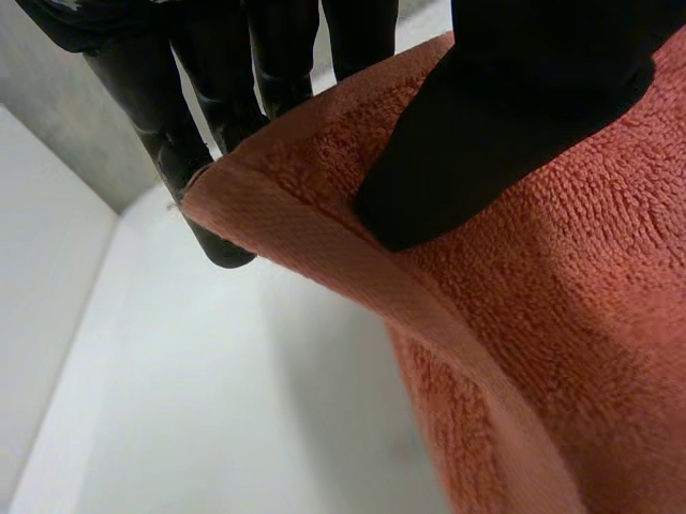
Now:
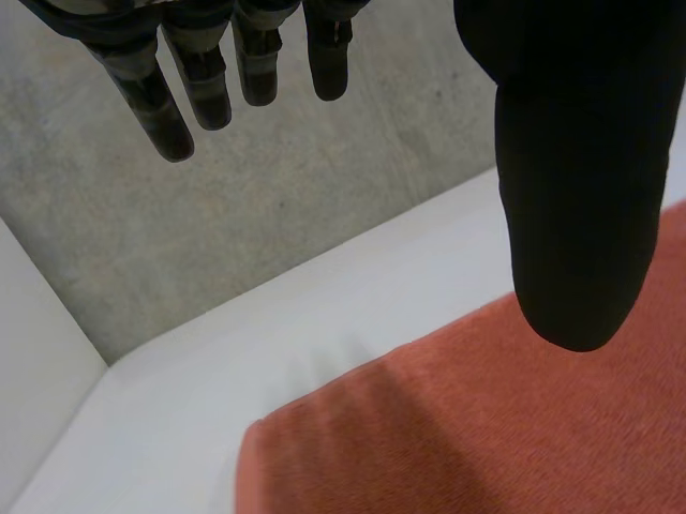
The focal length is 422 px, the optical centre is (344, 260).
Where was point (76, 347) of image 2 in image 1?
[82, 197]
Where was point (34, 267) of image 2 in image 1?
[9, 113]
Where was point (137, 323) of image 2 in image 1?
[138, 169]
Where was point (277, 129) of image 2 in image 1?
out of view
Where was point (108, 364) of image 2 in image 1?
[118, 213]
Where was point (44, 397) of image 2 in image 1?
[68, 245]
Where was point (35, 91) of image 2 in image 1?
out of view
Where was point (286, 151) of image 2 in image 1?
out of view
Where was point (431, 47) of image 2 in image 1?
out of view
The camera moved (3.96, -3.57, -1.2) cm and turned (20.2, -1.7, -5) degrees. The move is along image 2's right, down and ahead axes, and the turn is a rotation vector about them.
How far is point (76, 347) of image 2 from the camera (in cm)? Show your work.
Match in image 1: (82, 197)
Lens distortion: small
Corrected for the turn = (82, 197) rotated by (-20.2, 1.7, 5) degrees = (99, 325)
Disparity in x = 99 − 76 = 23 px
Pixels from centre = 99 − 344 = -245 px
Depth = (focal length × move right − pixels from centre × move ahead) / disparity = (422 × 3.96 − (-245) × (-1.2)) / 23 = (1671.12 − 294) / 23 = 1377.12 / 23 = 59.9 cm
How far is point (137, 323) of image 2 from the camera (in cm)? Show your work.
Match in image 1: (138, 169)
Lens distortion: small
Corrected for the turn = (138, 169) rotated by (-20.2, 1.7, 5) degrees = (159, 303)
Disparity in x = 159 − 137 = 22 px
Pixels from centre = 159 − 344 = -185 px
Depth = (focal length × move right − pixels from centre × move ahead) / disparity = (422 × 3.96 − (-185) × (-1.2)) / 22 = (1671.12 − 222) / 22 = 1449.12 / 22 = 65.9 cm
